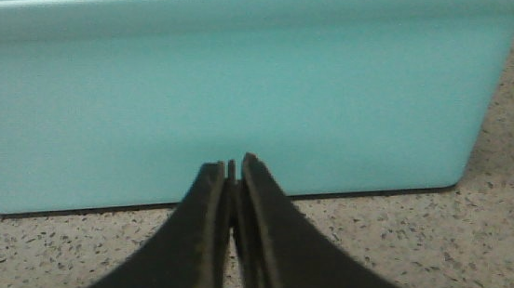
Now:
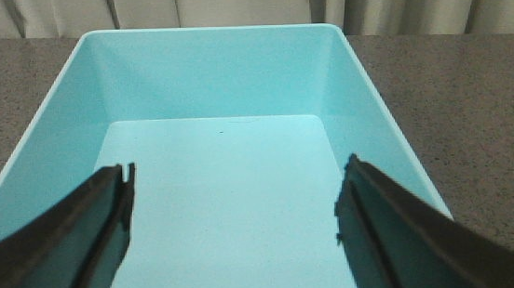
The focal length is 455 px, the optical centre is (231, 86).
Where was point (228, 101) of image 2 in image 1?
out of view
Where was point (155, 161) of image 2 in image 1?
hidden
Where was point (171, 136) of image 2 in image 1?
hidden
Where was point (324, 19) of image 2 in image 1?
out of view
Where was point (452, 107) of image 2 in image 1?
out of view
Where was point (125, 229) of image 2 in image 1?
on the gripper
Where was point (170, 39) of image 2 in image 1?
out of view
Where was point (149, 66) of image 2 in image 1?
out of view
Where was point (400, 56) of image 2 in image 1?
out of view
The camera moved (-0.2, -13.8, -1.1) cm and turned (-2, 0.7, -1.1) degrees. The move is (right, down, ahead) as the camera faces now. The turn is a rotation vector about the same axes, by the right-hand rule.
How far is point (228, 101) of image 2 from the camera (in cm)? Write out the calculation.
Same point in image 1: out of view, so can't triangulate
Estimated depth ≈ 46.4 cm
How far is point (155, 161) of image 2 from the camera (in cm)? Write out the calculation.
Same point in image 1: hidden, so can't triangulate
Estimated depth ≈ 41.9 cm
